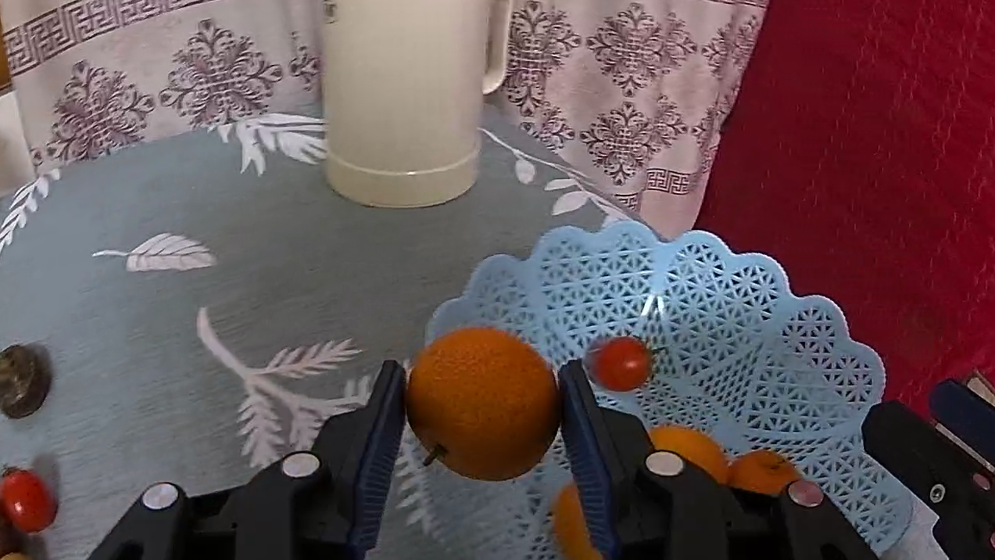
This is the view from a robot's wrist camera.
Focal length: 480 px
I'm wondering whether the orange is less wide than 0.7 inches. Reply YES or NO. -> NO.
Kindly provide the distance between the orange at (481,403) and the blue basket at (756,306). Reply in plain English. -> A string stretched from the orange to the blue basket would measure 8 inches.
